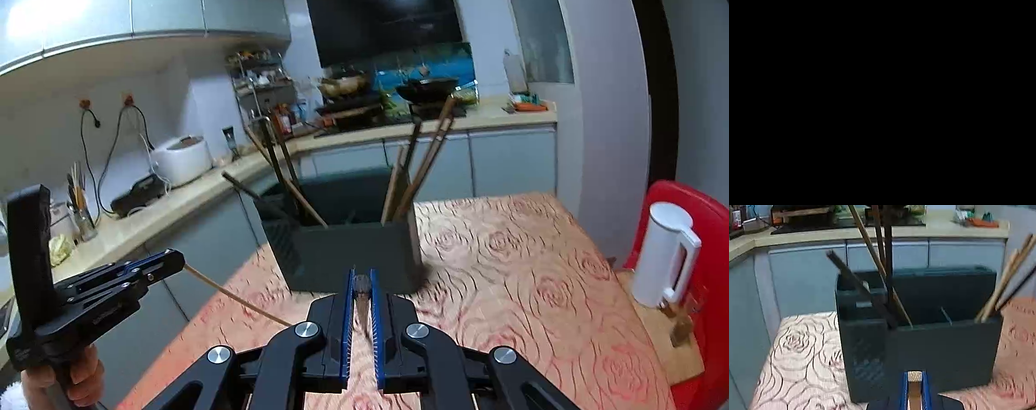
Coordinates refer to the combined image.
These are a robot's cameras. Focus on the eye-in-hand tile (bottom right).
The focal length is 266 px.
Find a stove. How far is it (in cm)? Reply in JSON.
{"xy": [808, 209], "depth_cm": 111.6}
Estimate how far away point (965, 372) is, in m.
0.36
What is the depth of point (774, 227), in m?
1.28
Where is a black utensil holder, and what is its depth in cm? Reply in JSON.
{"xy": [923, 349], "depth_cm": 32.6}
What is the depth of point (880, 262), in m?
0.29
